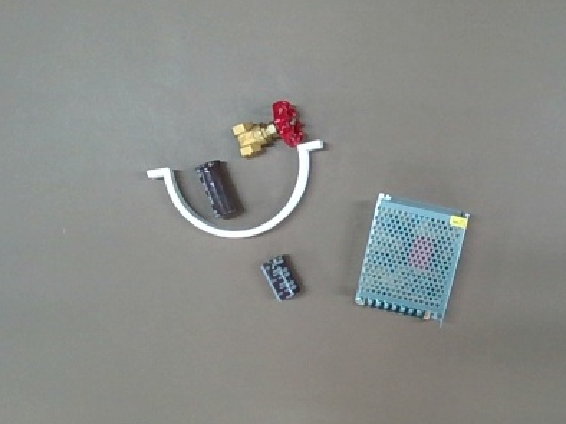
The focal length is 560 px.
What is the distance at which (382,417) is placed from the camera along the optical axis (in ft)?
2.126

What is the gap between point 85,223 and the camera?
686mm

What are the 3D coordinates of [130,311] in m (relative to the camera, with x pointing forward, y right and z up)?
(0.685, -0.181, -0.120)

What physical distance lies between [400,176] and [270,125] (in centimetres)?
15.5

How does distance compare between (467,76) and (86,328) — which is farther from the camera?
(86,328)

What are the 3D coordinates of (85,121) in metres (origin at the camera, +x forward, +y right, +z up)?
(0.678, -0.224, 0.103)

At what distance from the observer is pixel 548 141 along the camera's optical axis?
60.2cm

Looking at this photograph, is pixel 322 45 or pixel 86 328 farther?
pixel 86 328

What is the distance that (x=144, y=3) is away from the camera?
65.9 cm

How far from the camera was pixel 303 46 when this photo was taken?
636 mm

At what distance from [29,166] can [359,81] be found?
1.300 ft

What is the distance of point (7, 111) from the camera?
690 millimetres

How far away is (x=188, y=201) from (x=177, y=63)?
0.156 metres

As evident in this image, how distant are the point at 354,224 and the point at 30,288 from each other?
1.297 ft

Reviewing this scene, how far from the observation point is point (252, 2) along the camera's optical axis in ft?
2.105

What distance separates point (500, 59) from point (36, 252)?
0.583m

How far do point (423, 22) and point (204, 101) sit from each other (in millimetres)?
260

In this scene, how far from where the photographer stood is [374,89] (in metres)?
0.627

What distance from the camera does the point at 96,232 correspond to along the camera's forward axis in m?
0.685

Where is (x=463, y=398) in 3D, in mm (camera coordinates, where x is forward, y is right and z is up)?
(632, 215, -223)
